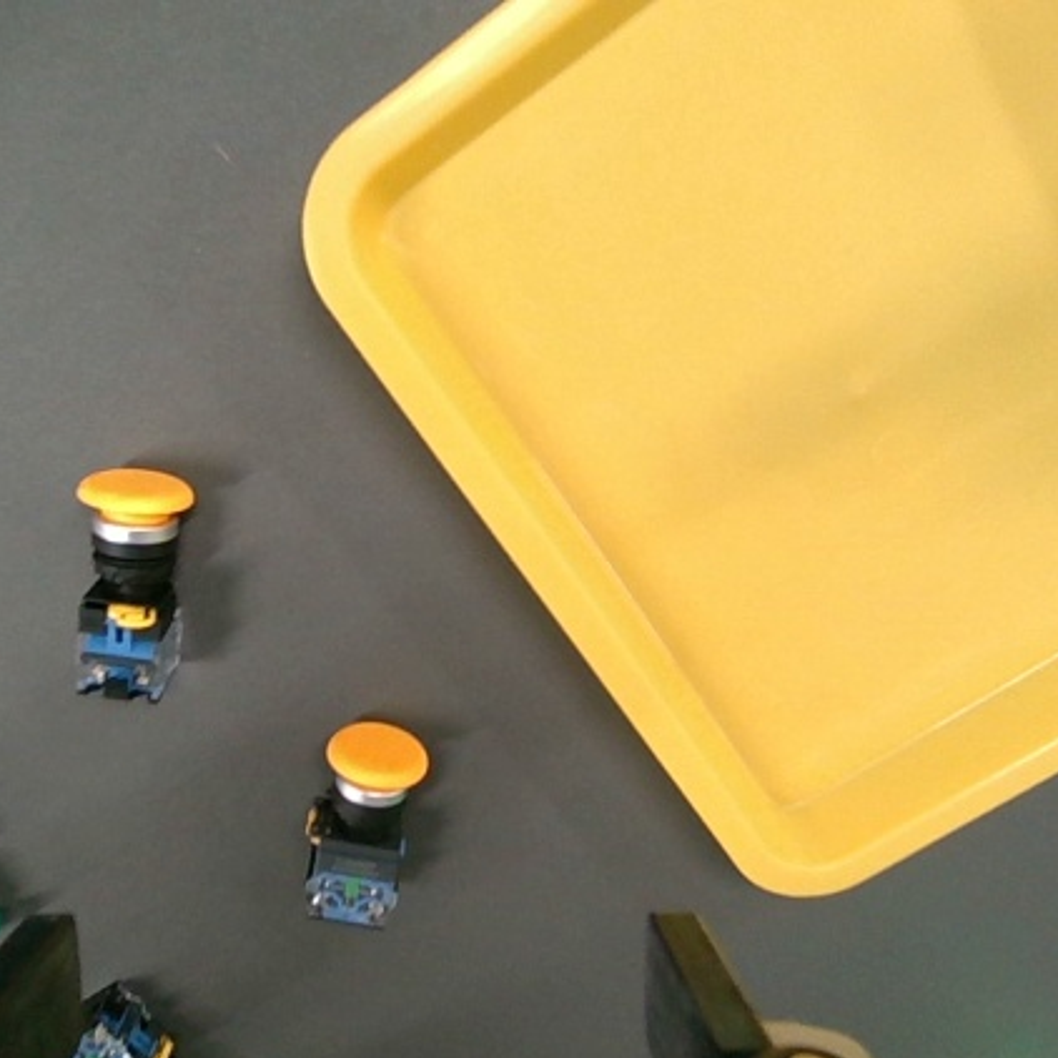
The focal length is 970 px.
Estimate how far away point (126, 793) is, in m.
0.404
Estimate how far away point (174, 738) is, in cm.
39.4
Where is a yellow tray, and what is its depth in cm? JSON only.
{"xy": [783, 312], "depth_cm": 33.0}
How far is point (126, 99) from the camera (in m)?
0.309
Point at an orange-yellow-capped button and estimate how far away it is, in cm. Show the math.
Pixel: (382, 758)
Opposite edges: (329, 757), (427, 757)
Size in the image = 427 - 329 = 98 px
True size ~ 3.8 cm
Depth = focal length * true size / size in the image = 970 * 3.8 / 98 = 37.6 cm
